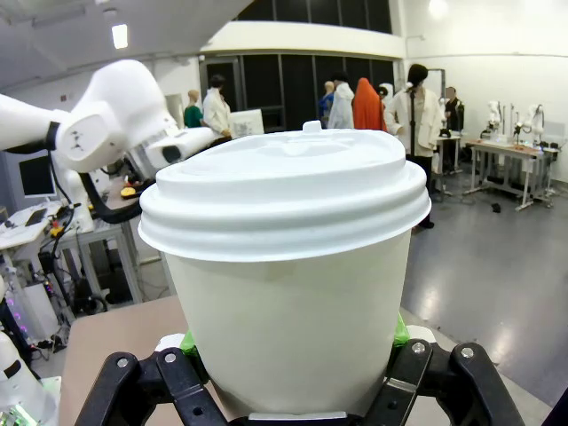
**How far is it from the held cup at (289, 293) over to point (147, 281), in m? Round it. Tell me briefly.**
roughly 3.0 metres

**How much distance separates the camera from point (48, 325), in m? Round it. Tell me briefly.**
Approximately 2.0 metres.

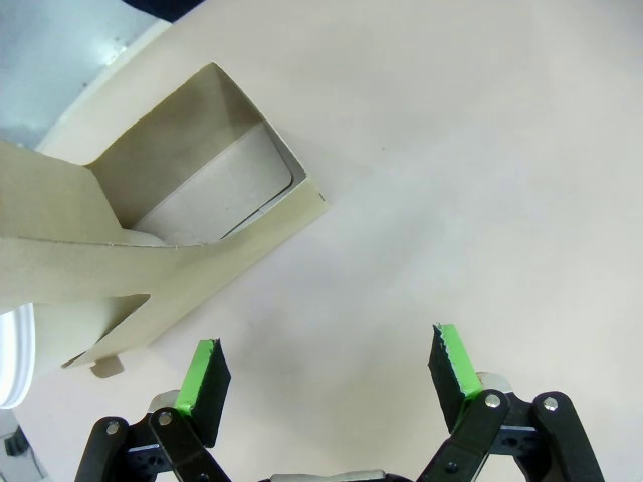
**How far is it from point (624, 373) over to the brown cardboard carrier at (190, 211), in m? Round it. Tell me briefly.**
roughly 0.4 metres

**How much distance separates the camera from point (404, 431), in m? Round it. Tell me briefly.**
Approximately 0.2 metres.

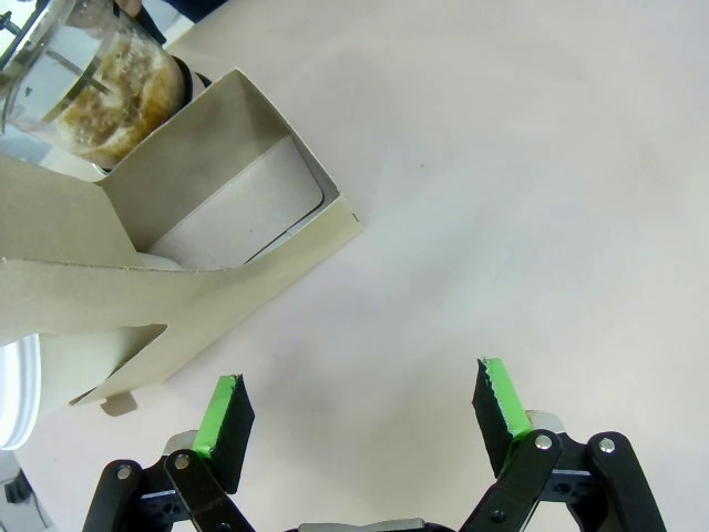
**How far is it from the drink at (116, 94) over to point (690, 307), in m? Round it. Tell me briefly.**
roughly 0.4 metres

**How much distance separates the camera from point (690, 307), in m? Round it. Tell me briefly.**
Approximately 0.2 metres.

